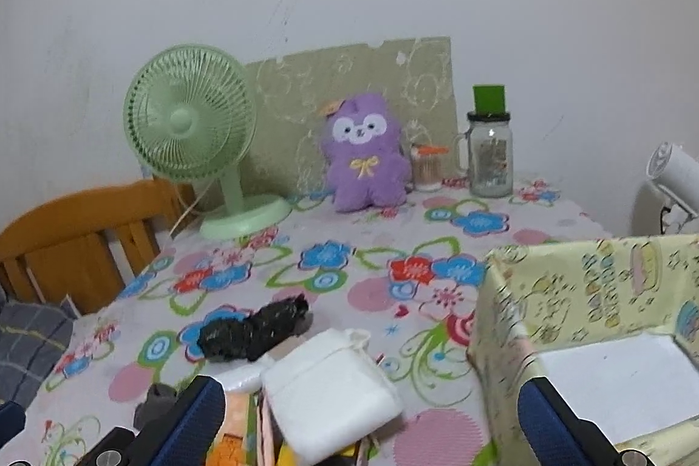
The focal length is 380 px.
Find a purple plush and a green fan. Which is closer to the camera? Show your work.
Purple plush: pixel (368, 171), depth: about 57.9 cm
Green fan: pixel (189, 107), depth: about 43.8 cm
Depths: 43.8 < 57.9
Closer: green fan
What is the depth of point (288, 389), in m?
0.223
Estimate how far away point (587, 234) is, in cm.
44.2
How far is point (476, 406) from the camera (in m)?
0.244
